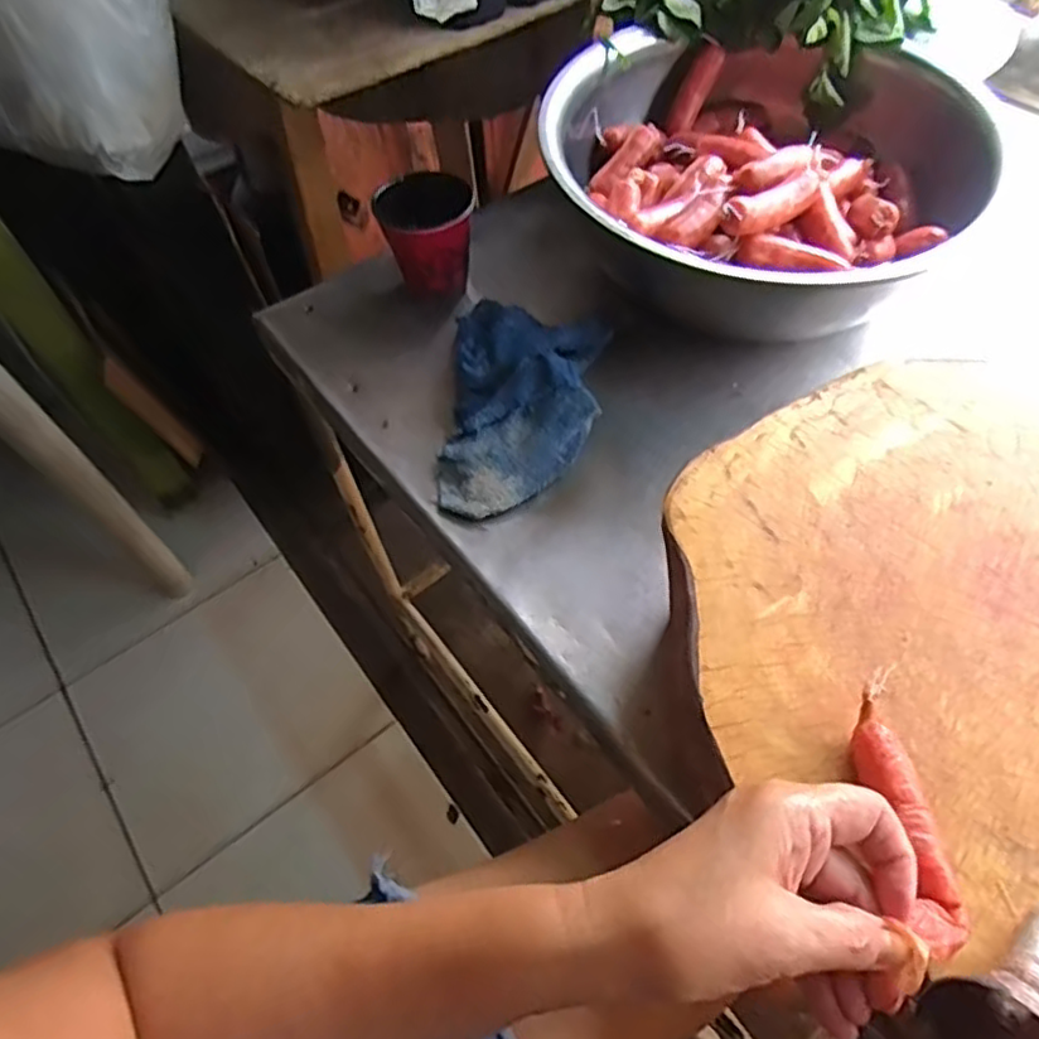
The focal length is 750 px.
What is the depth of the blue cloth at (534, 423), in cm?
59.1
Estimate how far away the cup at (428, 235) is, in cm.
66.4
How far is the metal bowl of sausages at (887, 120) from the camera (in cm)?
65.2
